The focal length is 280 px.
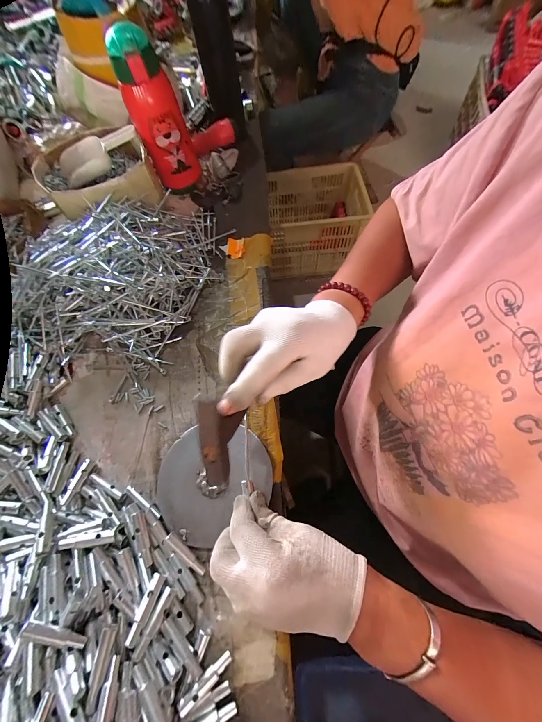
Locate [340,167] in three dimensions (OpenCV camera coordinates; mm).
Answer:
(266, -742, 1057)

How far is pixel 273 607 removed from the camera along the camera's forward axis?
0.693ft

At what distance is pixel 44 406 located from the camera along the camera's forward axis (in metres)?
0.360

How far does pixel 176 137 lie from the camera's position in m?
0.454

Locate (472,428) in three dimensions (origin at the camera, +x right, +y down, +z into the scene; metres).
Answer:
(0.150, 0.051, 0.206)

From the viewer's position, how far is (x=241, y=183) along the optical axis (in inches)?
20.74

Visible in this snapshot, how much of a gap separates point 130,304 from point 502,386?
0.427m

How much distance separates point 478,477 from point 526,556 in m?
0.054

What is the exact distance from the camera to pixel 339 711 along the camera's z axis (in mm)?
445

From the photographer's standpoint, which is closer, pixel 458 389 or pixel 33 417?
pixel 458 389

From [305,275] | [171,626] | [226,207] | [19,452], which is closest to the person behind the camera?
[171,626]

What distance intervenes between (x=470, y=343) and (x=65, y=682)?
41.5 centimetres

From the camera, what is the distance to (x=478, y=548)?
21.7 centimetres

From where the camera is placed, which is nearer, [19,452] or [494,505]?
[494,505]

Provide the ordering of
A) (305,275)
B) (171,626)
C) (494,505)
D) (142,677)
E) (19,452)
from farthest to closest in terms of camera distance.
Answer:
1. (305,275)
2. (19,452)
3. (171,626)
4. (142,677)
5. (494,505)

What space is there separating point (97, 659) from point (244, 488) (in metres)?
0.177

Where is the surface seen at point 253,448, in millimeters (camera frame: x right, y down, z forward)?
(-20, 99, 315)

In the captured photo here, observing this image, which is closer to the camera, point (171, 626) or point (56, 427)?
point (171, 626)

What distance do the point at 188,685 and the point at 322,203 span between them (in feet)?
4.747

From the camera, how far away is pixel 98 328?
1.300 ft

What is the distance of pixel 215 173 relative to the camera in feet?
1.767

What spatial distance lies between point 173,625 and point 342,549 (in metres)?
0.173

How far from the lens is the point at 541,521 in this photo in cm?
17.7
